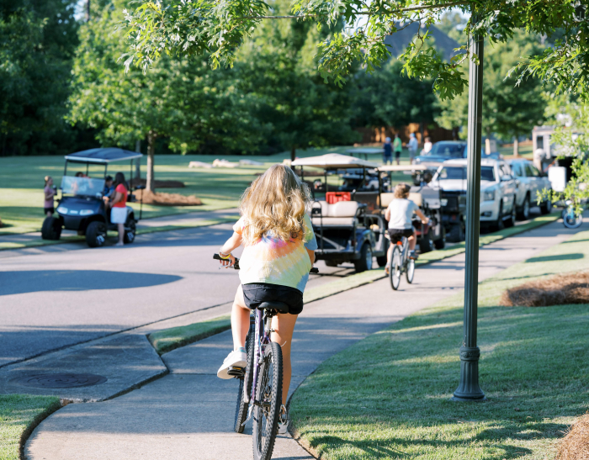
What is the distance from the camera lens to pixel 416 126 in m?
65.1

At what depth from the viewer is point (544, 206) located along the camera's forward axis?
2795 centimetres

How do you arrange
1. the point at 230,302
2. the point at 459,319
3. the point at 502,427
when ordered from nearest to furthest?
the point at 502,427, the point at 459,319, the point at 230,302

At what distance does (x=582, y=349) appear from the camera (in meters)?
6.75

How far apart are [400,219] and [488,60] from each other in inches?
1580

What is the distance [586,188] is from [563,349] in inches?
208

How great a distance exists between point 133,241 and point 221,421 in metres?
14.7

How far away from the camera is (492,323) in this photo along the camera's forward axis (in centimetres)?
857

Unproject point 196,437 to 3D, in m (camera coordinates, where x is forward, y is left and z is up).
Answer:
(4.88, 0.65, -1.39)

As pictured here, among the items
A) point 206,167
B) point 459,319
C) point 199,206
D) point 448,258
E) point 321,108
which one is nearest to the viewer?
point 459,319

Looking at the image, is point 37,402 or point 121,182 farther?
point 121,182

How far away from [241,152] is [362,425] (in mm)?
58462

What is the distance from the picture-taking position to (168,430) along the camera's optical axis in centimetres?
500

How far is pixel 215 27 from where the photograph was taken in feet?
19.2

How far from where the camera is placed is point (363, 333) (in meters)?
8.65

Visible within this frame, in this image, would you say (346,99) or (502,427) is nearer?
(502,427)

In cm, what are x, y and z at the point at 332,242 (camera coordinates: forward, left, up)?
(1451, -76, -25)

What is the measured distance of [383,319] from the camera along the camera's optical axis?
31.5 feet

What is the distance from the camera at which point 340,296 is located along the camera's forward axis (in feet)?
37.6

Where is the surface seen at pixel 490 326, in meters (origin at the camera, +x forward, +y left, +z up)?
(8.37, -2.24, -1.11)

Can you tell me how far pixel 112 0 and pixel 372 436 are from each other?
96.3ft

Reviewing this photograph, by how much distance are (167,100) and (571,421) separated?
26.4 metres

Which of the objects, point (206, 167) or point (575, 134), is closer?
point (575, 134)
